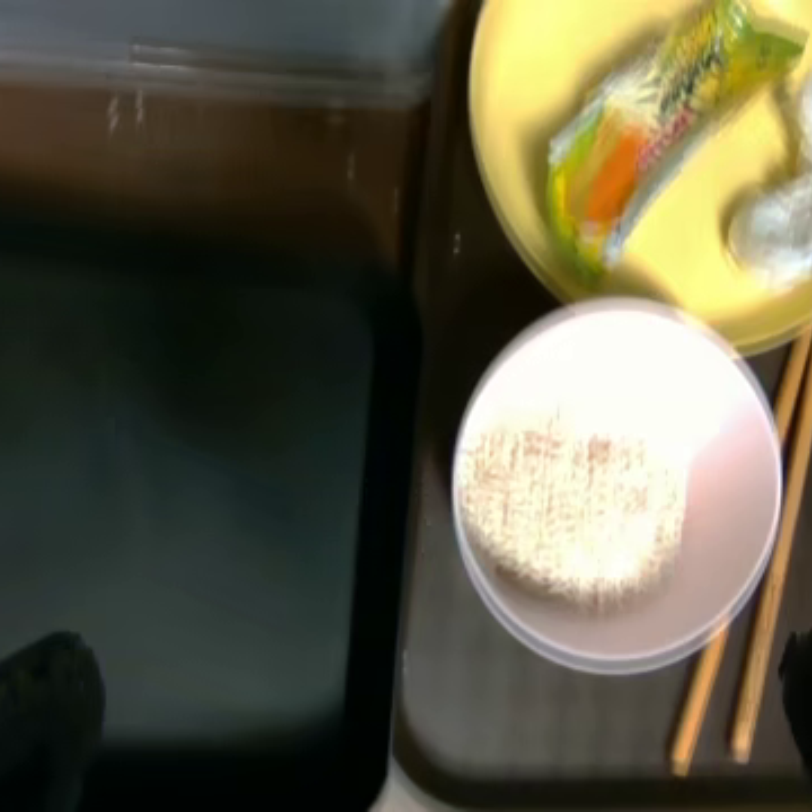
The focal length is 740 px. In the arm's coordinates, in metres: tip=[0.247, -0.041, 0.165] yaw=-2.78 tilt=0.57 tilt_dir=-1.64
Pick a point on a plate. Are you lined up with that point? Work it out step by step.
Plate: pixel (558, 43)
Going straight down, the gripper lands at: (309, 525)
Error right in the picture ≈ 0.092 m
Error up in the picture ≈ 0.187 m
Picture right, in the arm's axes = (cos(yaw), sin(yaw)) = (cos(-2.78), sin(-2.78)) = (-0.935, -0.354)
Picture up, in the arm's axes = (-sin(yaw), cos(yaw)) = (0.354, -0.935)
Move = error right × picture right + error up × picture up = 0.092 × (-0.935, -0.354) + 0.187 × (0.354, -0.935) = (-0.020, -0.207) m
New position = tip + move = (0.247, -0.041) + (-0.020, -0.207) = (0.227, -0.248) m
Length of the move = √((-0.020)² + (-0.207)²) = 0.208 m
Lined up (within 0.02 m)? 0.208 ≥ 0.02, so no
